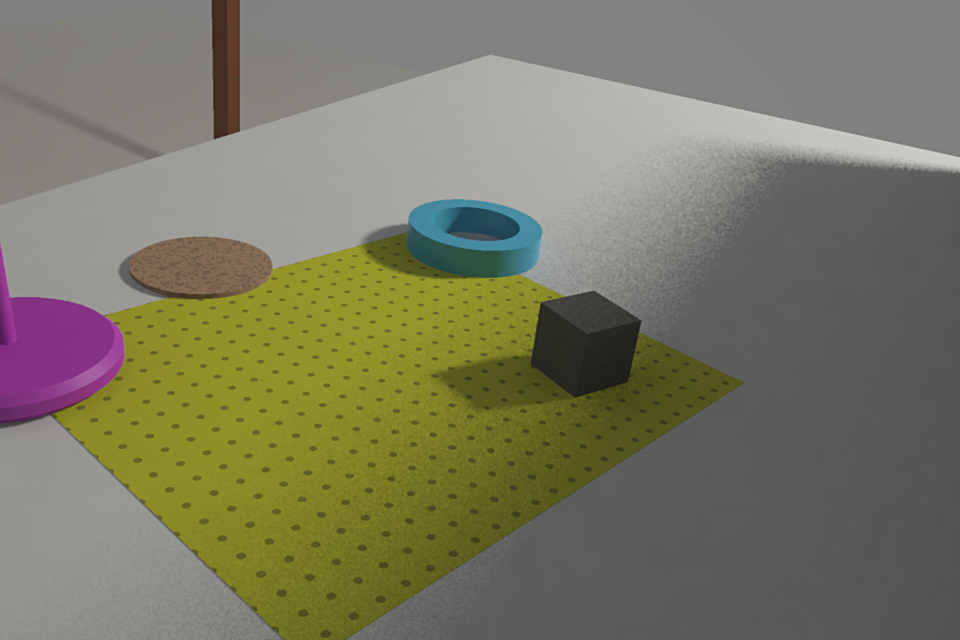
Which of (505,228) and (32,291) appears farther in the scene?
(505,228)

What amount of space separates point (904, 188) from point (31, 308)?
38.22 inches

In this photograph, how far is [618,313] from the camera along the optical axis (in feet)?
2.002

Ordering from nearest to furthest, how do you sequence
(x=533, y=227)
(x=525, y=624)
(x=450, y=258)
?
1. (x=525, y=624)
2. (x=450, y=258)
3. (x=533, y=227)

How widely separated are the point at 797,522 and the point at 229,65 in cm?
307.4

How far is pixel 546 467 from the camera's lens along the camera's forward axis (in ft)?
1.737

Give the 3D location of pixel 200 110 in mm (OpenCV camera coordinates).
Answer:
(-1303, -977, 4322)

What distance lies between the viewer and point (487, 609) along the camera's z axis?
42.7 centimetres

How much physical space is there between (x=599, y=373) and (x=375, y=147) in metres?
0.513

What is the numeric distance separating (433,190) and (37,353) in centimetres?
46.0

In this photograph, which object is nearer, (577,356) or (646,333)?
(577,356)

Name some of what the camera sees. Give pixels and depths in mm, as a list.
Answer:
- coaster (200, 267): 697 mm

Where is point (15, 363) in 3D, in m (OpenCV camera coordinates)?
(-0.265, 0.025, 0.529)

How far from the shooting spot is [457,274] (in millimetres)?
749

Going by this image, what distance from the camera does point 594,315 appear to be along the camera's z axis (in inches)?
23.75

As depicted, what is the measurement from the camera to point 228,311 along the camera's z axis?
650mm

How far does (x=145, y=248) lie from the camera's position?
2.347 ft

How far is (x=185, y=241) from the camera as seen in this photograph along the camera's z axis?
0.735 m
